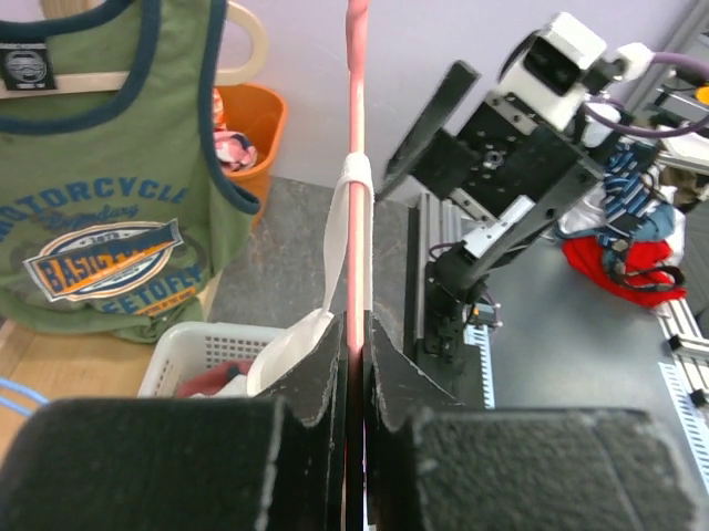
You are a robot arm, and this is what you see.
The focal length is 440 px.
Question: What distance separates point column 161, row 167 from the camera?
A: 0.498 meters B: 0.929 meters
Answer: A

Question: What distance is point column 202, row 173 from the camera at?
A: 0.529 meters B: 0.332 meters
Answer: A

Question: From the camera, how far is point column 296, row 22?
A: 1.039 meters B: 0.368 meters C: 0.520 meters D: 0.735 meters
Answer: D

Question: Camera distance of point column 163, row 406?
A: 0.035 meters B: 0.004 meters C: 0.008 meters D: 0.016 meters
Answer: A

